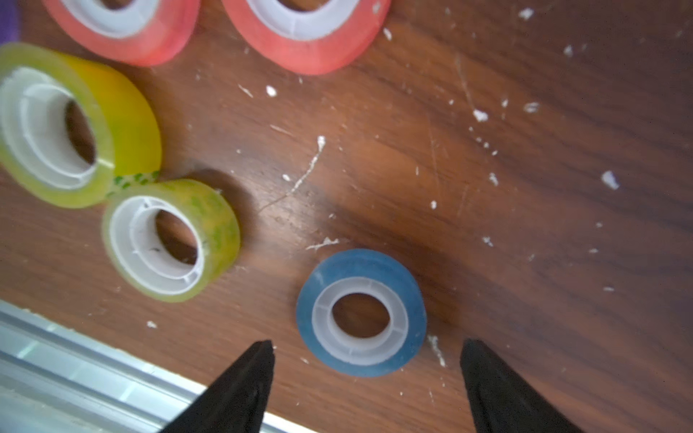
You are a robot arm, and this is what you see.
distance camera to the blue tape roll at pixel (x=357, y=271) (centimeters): 9.7
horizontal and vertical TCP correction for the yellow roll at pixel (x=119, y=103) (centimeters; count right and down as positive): [-8.9, -8.4]
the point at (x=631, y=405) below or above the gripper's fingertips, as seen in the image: below
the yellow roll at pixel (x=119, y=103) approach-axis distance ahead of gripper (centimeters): 3.1
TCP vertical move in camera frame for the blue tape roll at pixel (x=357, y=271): up
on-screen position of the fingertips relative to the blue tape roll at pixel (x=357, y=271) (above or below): below
